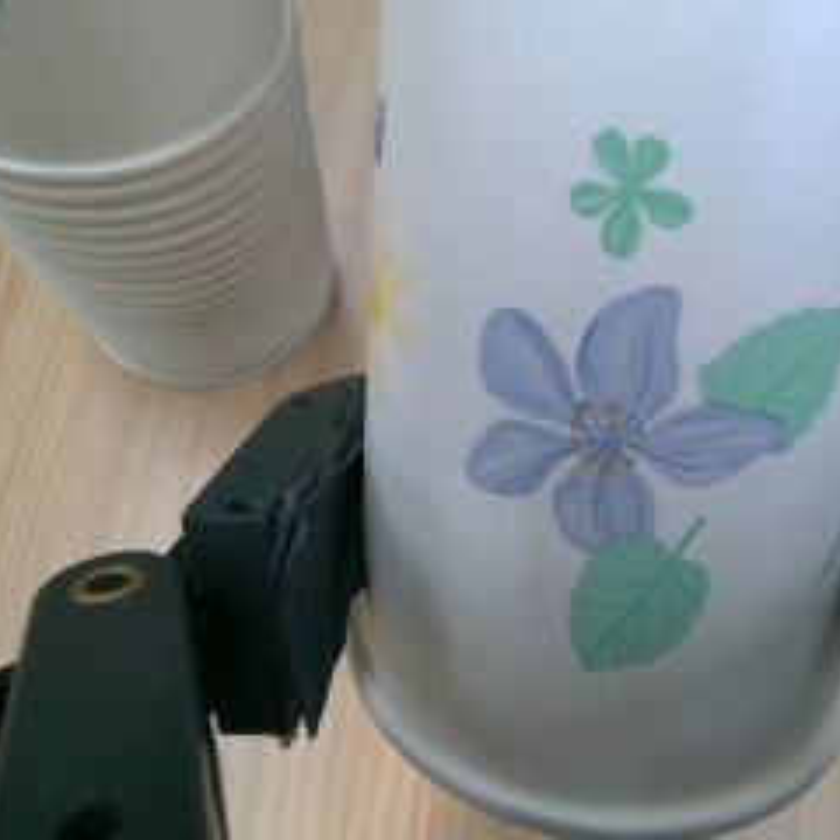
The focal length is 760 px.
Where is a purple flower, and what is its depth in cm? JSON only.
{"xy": [596, 425], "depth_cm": 6.1}
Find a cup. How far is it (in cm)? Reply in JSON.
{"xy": [659, 173], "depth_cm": 5.4}
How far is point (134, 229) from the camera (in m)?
0.142
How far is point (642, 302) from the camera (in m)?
0.057
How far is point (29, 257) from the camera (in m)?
0.158
